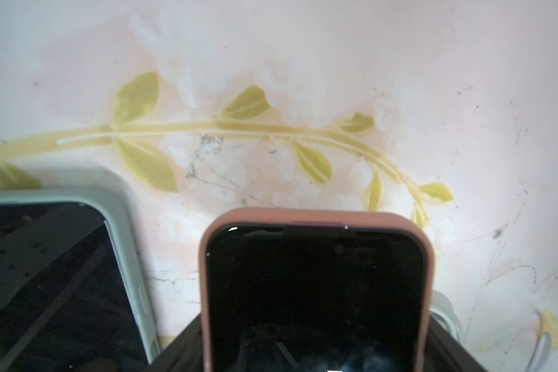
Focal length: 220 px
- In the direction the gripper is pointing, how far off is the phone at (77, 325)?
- 0.6 cm
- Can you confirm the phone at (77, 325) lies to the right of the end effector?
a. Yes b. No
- b
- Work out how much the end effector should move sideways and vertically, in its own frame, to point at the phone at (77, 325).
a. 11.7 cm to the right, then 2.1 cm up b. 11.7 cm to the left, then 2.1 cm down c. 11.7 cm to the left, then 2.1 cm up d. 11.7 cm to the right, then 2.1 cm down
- b
